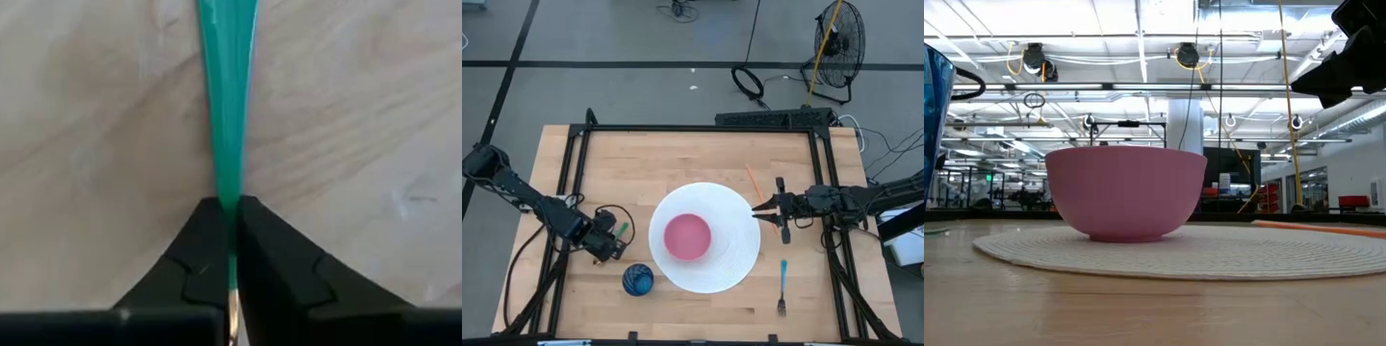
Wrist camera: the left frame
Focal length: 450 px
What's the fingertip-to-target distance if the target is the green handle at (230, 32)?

4.3 centimeters

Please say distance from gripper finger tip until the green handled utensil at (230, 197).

1.1 centimeters

